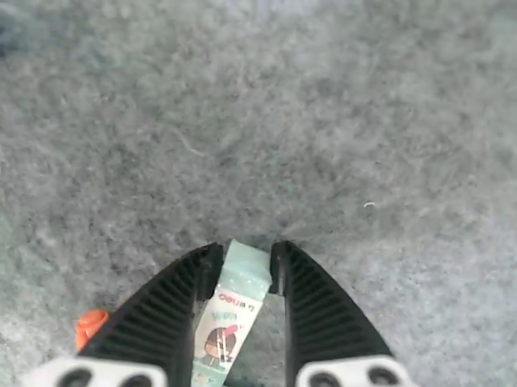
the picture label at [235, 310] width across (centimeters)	1.7
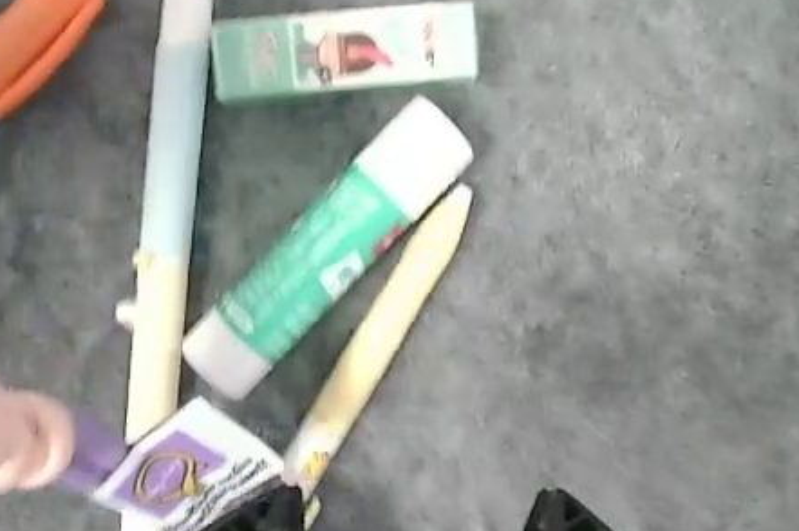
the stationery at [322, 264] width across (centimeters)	1.9
